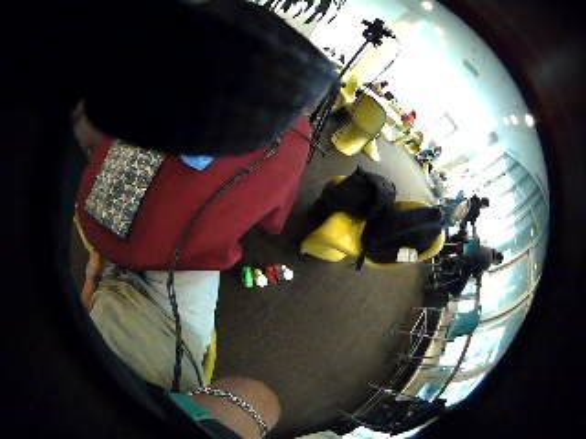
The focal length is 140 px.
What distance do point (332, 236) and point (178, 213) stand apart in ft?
2.053

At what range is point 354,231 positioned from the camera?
713 millimetres

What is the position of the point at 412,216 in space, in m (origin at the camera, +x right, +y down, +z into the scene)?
(0.560, 0.026, 0.545)

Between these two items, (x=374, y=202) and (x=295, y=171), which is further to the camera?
(x=374, y=202)

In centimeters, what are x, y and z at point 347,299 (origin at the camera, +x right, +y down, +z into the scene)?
(40.6, 72.0, 97.5)

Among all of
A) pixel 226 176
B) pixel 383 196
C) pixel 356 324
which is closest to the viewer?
pixel 226 176

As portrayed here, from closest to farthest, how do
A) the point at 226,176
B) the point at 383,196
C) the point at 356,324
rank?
the point at 226,176 < the point at 383,196 < the point at 356,324

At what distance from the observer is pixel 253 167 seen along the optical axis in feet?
0.946

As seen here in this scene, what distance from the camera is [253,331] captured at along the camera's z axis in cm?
76.0

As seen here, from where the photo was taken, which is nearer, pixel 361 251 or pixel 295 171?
pixel 295 171

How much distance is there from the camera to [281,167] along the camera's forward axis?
32.3 centimetres

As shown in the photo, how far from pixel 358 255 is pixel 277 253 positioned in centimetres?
56.5

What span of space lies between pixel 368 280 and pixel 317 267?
1.700 ft

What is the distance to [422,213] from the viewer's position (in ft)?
1.739

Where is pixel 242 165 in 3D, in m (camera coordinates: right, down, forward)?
(-0.125, -0.105, 0.293)

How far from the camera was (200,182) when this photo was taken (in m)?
0.247

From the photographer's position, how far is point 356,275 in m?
1.058

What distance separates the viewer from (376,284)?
3.497ft

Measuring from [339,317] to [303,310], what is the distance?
1.073ft

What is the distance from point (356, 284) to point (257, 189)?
3.801 ft

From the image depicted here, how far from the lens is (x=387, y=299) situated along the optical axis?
3.415 ft

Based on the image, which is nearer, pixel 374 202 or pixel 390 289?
pixel 374 202

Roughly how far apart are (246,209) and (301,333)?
1092 mm
